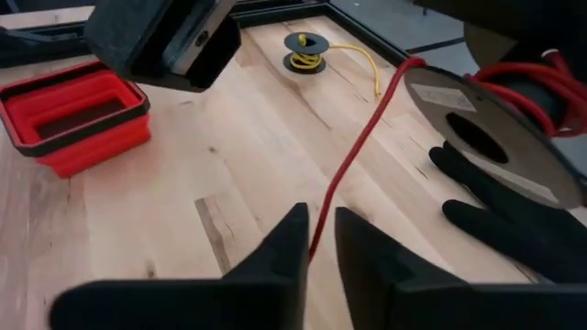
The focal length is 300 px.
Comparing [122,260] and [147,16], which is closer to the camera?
[147,16]

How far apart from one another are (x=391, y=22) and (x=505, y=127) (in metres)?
2.73

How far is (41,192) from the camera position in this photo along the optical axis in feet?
0.92

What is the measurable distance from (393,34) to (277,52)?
2133 mm

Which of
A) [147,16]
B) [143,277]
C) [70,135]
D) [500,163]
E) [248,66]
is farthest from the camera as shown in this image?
[248,66]

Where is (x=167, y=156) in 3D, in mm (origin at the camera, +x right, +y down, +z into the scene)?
(-138, -11, 320)

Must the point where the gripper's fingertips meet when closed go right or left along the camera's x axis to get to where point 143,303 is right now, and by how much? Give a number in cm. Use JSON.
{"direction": "left", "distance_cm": 2.8}

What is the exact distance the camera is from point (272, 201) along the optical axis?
0.29 m

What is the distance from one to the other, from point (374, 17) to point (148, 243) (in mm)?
2689

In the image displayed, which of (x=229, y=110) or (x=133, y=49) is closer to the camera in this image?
(x=133, y=49)

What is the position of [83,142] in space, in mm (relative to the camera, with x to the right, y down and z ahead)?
(-198, -22, 275)

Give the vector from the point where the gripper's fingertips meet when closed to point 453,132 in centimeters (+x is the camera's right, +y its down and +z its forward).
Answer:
(4.9, -3.1, 0.1)

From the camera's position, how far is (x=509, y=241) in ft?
0.86

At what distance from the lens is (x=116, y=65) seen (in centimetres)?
7.7

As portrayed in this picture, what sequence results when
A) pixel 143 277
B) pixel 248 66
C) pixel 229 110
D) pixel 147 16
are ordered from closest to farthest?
pixel 147 16 < pixel 143 277 < pixel 229 110 < pixel 248 66

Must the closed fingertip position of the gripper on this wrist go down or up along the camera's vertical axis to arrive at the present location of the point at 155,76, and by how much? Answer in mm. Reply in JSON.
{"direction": "up", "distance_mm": 46}

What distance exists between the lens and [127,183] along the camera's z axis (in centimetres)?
29.3

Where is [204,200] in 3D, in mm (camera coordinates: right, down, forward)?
(-87, 33, 286)

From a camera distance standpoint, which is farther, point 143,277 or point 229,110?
point 229,110

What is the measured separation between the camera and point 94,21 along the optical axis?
0.250 ft

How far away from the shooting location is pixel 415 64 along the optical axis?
9.9cm

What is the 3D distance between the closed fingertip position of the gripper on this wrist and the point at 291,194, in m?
0.19

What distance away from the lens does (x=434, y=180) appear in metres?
0.32

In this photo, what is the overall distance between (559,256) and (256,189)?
10.81 inches

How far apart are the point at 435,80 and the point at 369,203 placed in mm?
214

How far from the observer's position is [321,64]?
461mm

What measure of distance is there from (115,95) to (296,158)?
0.789 ft
